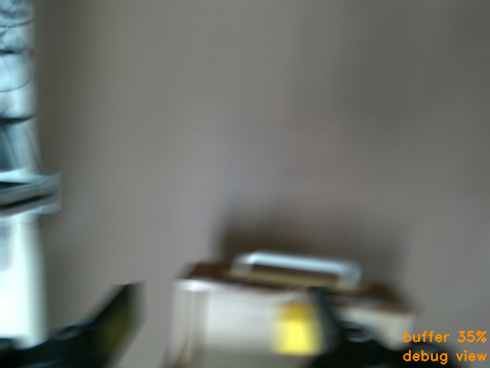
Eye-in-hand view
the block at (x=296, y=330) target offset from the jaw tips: Right by 3 inches; down by 7 inches; forward by 10 inches.
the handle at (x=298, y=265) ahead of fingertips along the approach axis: 12 inches.
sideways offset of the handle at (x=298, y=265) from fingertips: Right by 4 inches.
